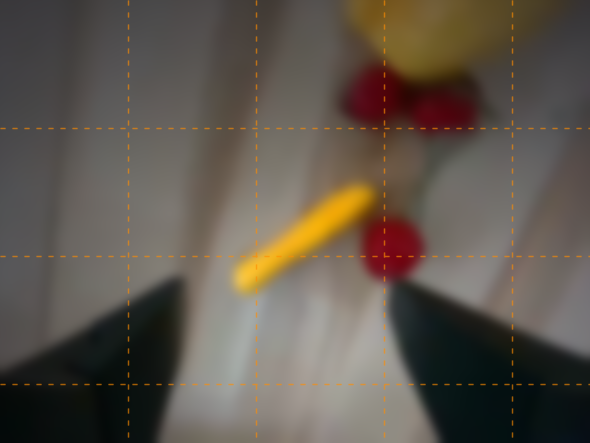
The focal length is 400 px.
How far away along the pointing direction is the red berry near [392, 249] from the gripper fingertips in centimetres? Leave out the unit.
3.5
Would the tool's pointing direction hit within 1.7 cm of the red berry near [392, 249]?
no
